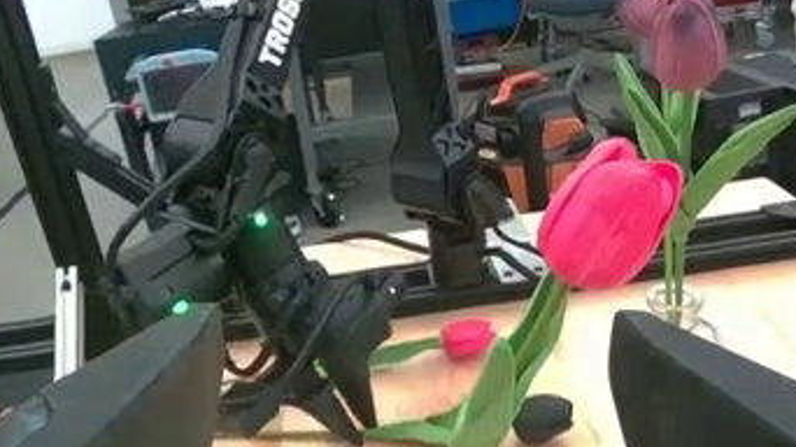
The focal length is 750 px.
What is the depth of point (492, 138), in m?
2.227
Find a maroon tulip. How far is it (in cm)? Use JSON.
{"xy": [680, 50], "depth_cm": 33.8}
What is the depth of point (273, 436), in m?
0.600
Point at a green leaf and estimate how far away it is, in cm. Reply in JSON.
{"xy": [482, 422], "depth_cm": 24.1}
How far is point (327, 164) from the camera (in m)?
3.214
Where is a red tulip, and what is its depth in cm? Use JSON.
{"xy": [613, 203], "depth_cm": 21.4}
